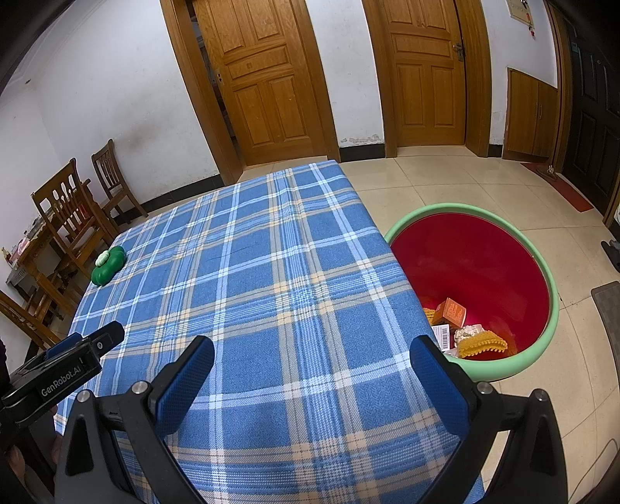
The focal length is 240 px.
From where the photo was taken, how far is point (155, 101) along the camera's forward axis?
3.995 feet

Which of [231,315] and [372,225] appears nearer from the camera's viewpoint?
[231,315]

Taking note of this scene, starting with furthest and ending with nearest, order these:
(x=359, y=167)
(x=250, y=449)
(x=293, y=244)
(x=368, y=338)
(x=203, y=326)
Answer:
(x=359, y=167)
(x=293, y=244)
(x=203, y=326)
(x=368, y=338)
(x=250, y=449)

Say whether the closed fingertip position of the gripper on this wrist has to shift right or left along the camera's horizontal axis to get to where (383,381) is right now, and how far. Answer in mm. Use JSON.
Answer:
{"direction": "right", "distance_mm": 51}

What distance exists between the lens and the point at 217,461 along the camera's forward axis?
12.6 centimetres

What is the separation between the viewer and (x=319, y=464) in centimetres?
11.9

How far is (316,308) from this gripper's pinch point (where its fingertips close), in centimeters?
8.0

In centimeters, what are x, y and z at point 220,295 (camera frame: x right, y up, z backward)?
(-9.9, -2.8, -24.5)

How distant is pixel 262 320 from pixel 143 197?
246.5 centimetres

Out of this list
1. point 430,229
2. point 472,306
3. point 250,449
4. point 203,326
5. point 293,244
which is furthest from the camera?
point 472,306

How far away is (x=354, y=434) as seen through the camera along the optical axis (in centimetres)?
13.0

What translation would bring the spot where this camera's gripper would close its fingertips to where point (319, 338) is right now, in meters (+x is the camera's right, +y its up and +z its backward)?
(0.006, -0.019, -0.058)

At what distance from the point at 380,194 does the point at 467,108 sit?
1397 millimetres

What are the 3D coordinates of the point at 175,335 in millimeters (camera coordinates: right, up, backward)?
(-146, -72, -219)

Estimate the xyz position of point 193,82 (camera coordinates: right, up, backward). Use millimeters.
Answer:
(-852, 1361, -1172)

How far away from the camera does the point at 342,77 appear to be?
3.960 feet

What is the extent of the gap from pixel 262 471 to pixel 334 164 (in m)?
0.457

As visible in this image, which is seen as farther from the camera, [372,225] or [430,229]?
[430,229]

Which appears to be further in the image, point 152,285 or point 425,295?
point 425,295

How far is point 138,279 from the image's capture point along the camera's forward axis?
306mm

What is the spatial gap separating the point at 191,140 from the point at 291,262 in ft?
6.219

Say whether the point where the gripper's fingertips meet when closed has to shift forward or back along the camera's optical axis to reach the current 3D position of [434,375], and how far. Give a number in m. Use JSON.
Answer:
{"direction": "back", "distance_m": 0.050}

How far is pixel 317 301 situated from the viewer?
21.4 centimetres

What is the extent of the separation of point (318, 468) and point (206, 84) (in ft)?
6.986

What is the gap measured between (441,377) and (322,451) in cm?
10.5

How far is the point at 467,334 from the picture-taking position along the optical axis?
1.165ft

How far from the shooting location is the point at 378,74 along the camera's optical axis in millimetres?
1170
